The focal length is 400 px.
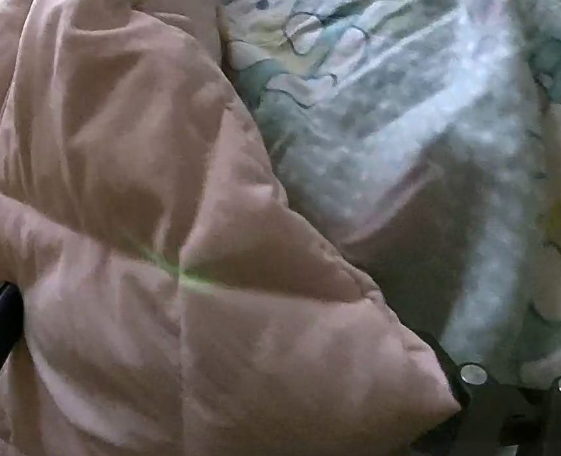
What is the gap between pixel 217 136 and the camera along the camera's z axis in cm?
8.6

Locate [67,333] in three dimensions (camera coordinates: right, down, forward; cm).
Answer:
(-4.9, 2.7, 8.3)

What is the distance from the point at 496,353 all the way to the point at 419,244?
3.6 centimetres

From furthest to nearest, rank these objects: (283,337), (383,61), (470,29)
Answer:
(383,61)
(470,29)
(283,337)

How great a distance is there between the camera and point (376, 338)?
75 millimetres

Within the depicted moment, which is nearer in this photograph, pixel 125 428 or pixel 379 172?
pixel 125 428

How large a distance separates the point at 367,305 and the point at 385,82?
7.9 centimetres

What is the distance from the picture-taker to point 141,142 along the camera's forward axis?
0.268ft

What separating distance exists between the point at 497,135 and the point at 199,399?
0.092 meters

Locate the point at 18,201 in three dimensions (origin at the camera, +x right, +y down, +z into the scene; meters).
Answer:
(-0.074, -0.006, 0.096)

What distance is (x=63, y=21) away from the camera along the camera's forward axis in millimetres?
86

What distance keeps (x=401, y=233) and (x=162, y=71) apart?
73mm

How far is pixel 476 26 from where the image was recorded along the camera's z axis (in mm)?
104

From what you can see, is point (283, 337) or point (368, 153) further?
point (368, 153)

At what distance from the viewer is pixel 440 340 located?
0.326ft

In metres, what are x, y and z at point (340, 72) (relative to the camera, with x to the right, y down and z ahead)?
(0.023, -0.054, 0.135)

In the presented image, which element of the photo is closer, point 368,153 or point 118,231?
point 118,231

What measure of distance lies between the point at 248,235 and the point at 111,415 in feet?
0.177

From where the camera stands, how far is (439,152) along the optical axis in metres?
0.101

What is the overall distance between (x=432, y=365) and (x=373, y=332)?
0.63 inches

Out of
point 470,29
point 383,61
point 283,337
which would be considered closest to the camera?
point 283,337

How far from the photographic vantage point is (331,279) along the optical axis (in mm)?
79

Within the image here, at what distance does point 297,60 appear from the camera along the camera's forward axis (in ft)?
0.475
